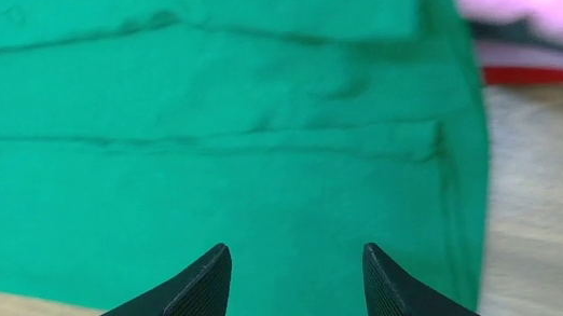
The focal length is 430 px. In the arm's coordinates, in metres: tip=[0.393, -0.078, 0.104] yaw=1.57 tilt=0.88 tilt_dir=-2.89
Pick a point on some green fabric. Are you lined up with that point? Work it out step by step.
Green fabric: pixel (263, 95)
Spot straight below the gripper: (346, 227)
Offset right in the picture ≈ -0.046 m
Offset up in the picture ≈ 0.075 m
Picture right, in the arm's axes = (cos(yaw), sin(yaw)) = (cos(1.57), sin(1.57)) = (0.001, 1.000)
Picture up, in the arm's axes = (-sin(yaw), cos(yaw)) = (-1.000, 0.001)
Move = offset right · picture right + offset up · picture up = -0.046 · (0.001, 1.000) + 0.075 · (-1.000, 0.001) = (-0.075, -0.046) m
New position = tip + move = (0.393, -0.078) + (-0.075, -0.046) = (0.318, -0.124) m
Length of the move = √((-0.075)² + (-0.046)²) = 0.088 m
Lined up (within 0.02 m)? 0.088 ≥ 0.02, so no
